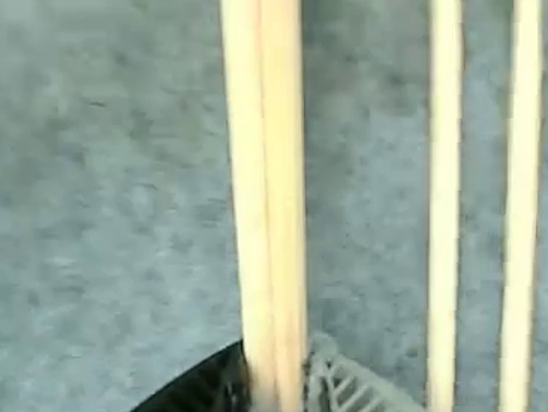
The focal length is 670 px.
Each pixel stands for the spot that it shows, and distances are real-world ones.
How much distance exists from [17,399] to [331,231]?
0.277 feet

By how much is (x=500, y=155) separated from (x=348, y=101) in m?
0.03

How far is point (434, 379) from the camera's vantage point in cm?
14.0

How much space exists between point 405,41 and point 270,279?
51 millimetres

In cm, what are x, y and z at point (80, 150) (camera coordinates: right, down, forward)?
(-4.0, -1.1, 14.2)

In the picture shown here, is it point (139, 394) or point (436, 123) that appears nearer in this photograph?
point (436, 123)

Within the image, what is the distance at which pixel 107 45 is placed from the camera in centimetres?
13.6

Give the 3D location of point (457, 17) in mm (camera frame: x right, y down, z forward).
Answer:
(33, -34, 125)

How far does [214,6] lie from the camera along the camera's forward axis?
131 mm

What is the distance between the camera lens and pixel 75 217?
145 mm

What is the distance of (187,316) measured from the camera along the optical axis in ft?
0.48

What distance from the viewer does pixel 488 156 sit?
0.13 metres

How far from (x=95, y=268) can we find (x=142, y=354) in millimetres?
22

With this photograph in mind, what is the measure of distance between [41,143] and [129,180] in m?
0.02

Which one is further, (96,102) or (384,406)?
(96,102)

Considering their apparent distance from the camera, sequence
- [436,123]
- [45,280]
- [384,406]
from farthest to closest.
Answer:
[45,280], [436,123], [384,406]

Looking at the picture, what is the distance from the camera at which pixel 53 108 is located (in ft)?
0.46

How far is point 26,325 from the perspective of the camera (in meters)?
0.15

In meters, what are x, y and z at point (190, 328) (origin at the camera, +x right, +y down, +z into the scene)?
(-0.018, 0.027, 0.147)

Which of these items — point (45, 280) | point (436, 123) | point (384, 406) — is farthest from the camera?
point (45, 280)

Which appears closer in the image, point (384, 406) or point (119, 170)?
point (384, 406)

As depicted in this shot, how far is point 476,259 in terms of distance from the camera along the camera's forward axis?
0.14 m

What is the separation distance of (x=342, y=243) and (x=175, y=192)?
0.04m
